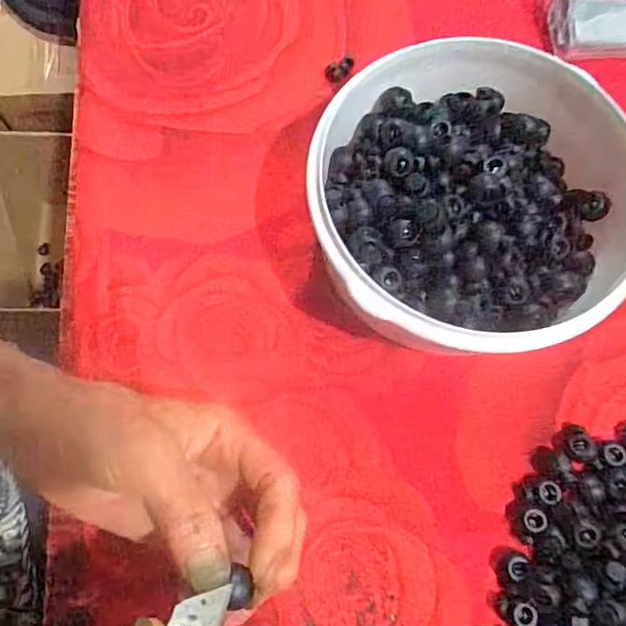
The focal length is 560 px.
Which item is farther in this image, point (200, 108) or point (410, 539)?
point (200, 108)

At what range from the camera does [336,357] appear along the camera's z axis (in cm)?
31.9

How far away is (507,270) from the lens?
277 mm

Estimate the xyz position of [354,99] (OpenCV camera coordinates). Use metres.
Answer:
(0.021, -0.111, 0.292)

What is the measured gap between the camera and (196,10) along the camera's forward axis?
374mm

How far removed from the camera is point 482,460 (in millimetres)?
305

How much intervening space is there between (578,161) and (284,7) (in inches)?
8.53

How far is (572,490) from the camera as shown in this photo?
0.968ft

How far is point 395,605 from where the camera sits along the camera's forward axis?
0.932 ft

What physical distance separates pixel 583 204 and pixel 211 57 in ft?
0.805

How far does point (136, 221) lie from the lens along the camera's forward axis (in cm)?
33.0

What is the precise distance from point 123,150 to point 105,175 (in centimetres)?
1.9

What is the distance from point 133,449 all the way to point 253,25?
0.297 meters

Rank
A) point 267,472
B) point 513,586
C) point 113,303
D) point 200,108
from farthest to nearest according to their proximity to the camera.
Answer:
point 200,108
point 113,303
point 513,586
point 267,472

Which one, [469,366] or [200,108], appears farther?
[200,108]

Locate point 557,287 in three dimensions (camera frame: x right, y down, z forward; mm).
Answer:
(120, -13, 282)

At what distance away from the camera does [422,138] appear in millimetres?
285

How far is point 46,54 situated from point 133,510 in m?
0.670

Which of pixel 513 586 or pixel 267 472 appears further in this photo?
pixel 513 586

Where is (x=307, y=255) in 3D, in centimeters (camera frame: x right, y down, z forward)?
(-0.3, -3.5, 33.5)

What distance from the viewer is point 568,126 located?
0.308m

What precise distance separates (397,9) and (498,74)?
12.8 cm

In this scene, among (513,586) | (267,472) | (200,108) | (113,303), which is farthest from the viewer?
(200,108)
